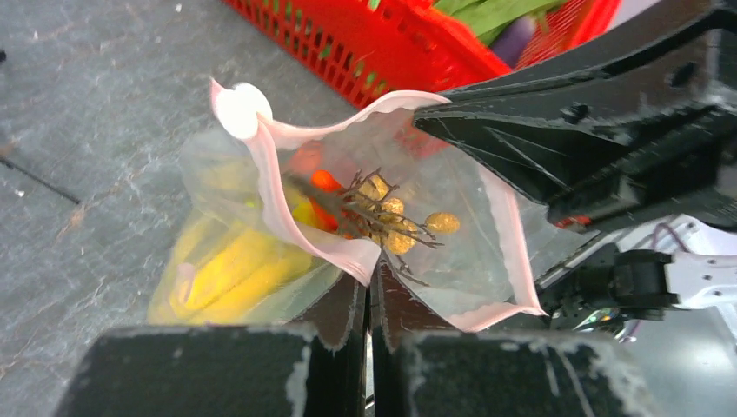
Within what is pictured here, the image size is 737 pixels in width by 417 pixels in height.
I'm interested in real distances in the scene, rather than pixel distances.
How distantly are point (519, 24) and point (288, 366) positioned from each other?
0.513m

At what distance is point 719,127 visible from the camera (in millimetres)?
106

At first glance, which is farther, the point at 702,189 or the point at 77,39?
the point at 77,39

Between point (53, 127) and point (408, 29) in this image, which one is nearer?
point (408, 29)

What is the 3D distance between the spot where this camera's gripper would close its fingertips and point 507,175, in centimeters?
8.5

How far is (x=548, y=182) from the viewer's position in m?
0.177

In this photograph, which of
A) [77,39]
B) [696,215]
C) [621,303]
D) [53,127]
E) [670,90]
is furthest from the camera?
[621,303]

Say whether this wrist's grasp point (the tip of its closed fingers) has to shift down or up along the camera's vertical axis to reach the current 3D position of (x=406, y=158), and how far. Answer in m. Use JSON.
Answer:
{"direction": "up", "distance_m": 0.047}

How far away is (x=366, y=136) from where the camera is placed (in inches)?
7.65

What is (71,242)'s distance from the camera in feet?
1.276

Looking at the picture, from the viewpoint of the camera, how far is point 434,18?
0.300 m

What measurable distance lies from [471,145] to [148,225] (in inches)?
15.04

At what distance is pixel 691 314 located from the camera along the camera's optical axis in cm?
64.7

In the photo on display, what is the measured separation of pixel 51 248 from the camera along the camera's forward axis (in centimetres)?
38.3

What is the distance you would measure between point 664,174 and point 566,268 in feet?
1.625

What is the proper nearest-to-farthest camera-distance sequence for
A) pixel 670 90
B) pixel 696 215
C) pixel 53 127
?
1. pixel 670 90
2. pixel 696 215
3. pixel 53 127

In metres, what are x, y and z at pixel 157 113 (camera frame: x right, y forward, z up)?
(-0.260, 0.446, 0.115)

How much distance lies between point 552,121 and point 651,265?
0.431 metres

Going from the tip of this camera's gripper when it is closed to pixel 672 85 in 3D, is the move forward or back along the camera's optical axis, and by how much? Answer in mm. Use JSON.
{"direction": "back", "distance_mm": 39}

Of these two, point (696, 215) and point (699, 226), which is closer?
point (696, 215)

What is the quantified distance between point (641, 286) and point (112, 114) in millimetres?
668

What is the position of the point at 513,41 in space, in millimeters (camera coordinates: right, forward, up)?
(166, 446, 202)

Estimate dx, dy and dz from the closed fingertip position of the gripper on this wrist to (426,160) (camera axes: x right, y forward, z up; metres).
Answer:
(0.031, 0.061, 0.046)

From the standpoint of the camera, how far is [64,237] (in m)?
0.388

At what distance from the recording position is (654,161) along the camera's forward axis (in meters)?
0.130

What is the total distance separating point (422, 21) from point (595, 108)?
0.712 ft

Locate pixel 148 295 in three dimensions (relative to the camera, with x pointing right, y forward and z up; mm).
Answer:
(-243, 400, -93)
